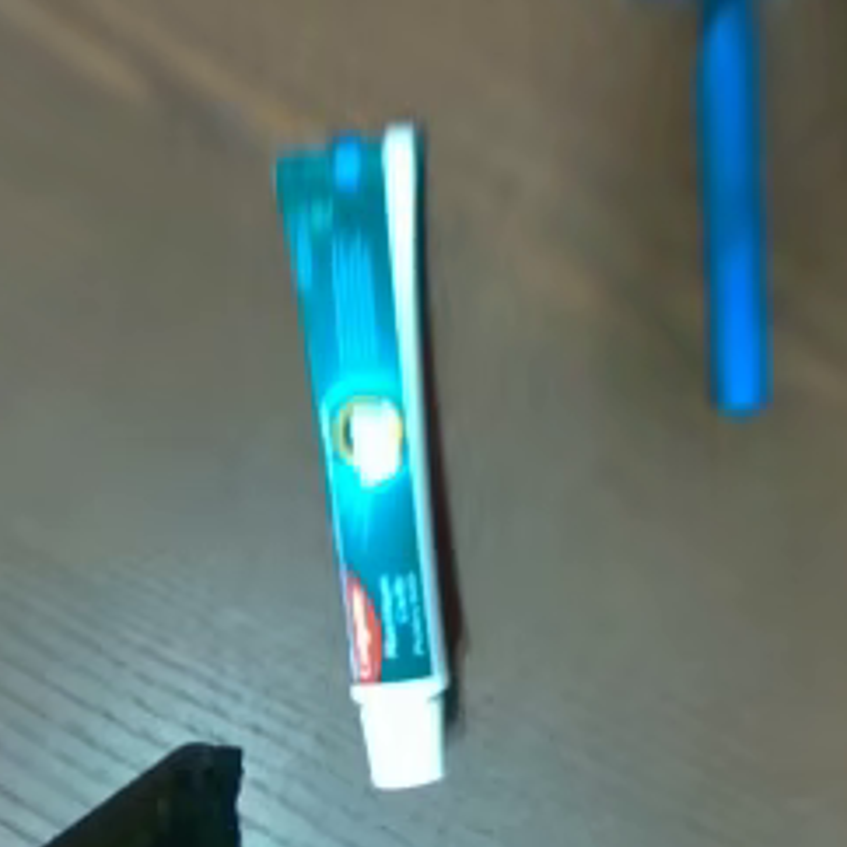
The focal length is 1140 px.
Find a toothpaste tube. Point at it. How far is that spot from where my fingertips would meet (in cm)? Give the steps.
Where the fingertips would meet: pixel (543, 799), depth: about 9.5 cm
Toothpaste tube: pixel (351, 190), depth: about 25.5 cm
Forward = object depth - fingertip depth = 25.5 - 9.5 = 16.0 cm
Right of the fingertips: about -4.5 cm
Down from the fingertips: about -8.0 cm
Distance = sqrt(forward^2 + right^2 + down^2) = sqrt(16.0^2 + (-4.5)^2 + (-8.0)^2) = 18.4 cm
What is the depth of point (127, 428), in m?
0.262
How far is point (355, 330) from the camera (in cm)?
24.9
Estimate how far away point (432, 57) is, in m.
0.267
